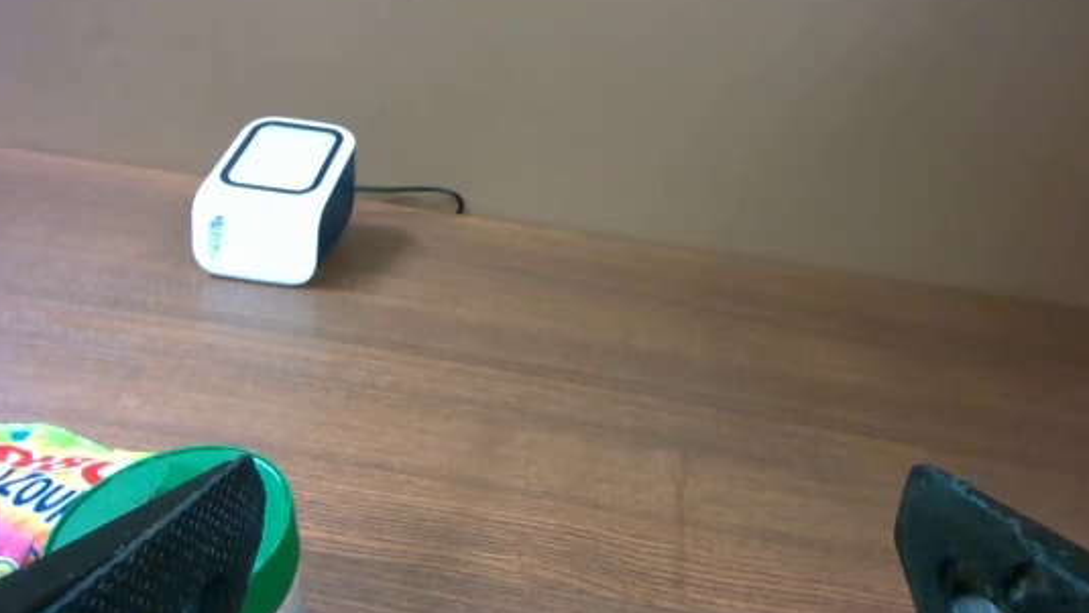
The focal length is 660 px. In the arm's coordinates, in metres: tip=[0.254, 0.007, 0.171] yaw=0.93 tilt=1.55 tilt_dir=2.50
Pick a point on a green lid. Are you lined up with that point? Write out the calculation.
Green lid: pixel (145, 479)
Where the gripper would land if it went straight down: below the image
Gap right in the image ~ -0.123 m
Gap up in the image ~ 0.082 m
Image right, in the arm's axes = (cos(yaw), sin(yaw)) = (cos(0.93), sin(0.93)) = (0.598, 0.802)
Image up, in the arm's axes = (-sin(yaw), cos(yaw)) = (-0.802, 0.598)
Move = gap right * image right + gap up * image up = -0.123 * (0.598, 0.802) + 0.082 * (-0.802, 0.598) = (-0.139, -0.050) m
Target = tip + move = (0.254, 0.007) + (-0.139, -0.050) = (0.115, -0.043) m
Length of the move = sqrt((-0.139)**2 + (-0.050)**2) = 0.148 m
Lined up (within 0.02 m)? 0.148 >= 0.02, so no
